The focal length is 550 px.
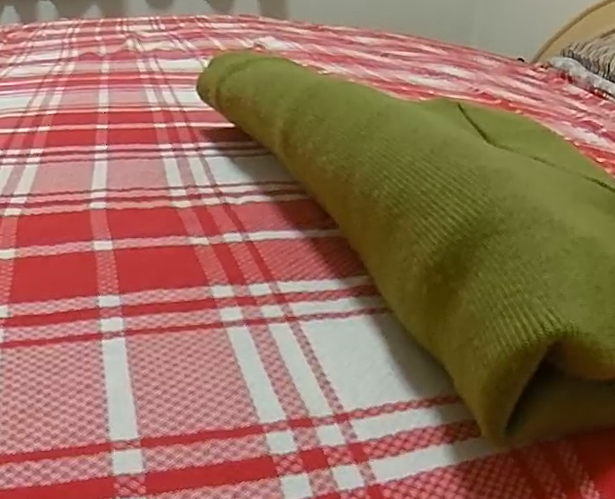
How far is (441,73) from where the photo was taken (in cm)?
79.8

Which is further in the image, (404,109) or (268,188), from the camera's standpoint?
(268,188)

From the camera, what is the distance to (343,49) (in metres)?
0.847

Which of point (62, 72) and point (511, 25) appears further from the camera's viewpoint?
point (511, 25)

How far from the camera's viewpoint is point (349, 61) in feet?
2.397

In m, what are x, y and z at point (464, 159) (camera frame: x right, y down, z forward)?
(0.051, -0.031, 0.169)

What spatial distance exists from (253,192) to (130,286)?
10.3 cm

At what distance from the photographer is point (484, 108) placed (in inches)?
13.57

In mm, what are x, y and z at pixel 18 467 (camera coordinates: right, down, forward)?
(-71, 52, 111)

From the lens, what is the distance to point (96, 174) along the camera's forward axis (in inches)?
10.65

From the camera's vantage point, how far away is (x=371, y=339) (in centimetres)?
18.1

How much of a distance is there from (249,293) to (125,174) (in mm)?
123

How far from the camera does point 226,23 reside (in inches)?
42.69

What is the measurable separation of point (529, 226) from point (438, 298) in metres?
0.034

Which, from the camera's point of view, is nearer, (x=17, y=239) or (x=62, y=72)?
(x=17, y=239)

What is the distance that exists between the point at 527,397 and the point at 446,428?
0.028 meters

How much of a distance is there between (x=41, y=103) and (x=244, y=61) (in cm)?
18.8

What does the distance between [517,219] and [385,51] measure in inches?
34.34

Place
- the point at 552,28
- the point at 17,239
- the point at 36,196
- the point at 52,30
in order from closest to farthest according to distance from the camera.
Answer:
the point at 17,239 < the point at 36,196 < the point at 52,30 < the point at 552,28

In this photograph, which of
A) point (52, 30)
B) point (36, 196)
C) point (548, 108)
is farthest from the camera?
point (52, 30)

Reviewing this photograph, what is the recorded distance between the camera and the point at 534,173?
0.821 ft

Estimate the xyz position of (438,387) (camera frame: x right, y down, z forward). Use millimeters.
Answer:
(42, 41, 165)

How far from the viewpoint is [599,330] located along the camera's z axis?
0.125m
